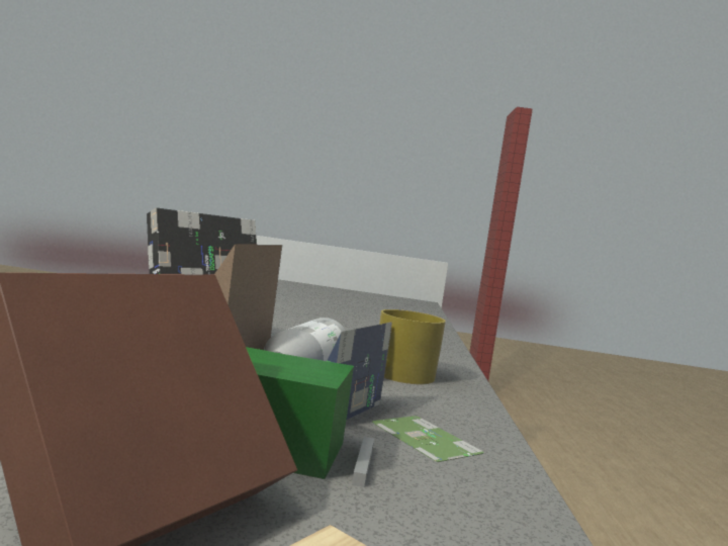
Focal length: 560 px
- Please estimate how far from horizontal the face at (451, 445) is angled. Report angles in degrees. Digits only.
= 0
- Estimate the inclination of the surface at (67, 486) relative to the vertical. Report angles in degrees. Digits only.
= 42
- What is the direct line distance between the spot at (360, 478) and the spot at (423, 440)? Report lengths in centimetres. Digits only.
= 11.0
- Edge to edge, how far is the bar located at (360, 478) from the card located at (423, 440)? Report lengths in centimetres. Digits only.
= 3.6
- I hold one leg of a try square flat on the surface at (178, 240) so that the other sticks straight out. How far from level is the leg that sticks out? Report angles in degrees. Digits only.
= 21
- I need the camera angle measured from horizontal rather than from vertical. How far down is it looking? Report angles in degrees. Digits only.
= 5
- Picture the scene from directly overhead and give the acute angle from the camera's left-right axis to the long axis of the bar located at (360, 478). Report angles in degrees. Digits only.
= 84
